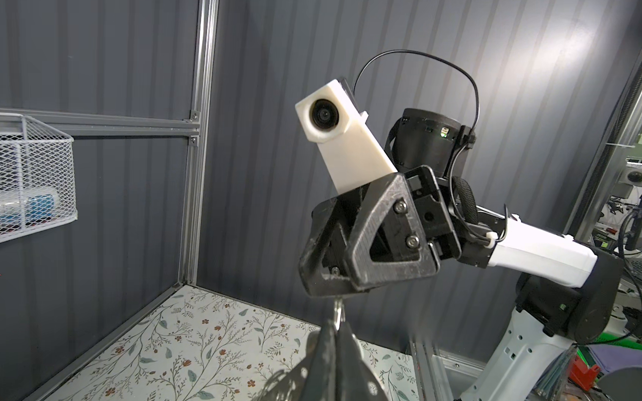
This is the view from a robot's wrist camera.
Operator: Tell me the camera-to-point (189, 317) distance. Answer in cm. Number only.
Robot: 70.6
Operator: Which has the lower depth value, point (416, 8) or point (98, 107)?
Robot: point (98, 107)
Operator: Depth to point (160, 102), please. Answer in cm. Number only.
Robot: 60.8
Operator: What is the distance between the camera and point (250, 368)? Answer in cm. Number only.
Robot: 60.6
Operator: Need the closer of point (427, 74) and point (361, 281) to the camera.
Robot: point (361, 281)
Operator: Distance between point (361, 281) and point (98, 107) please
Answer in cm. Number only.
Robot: 59.3
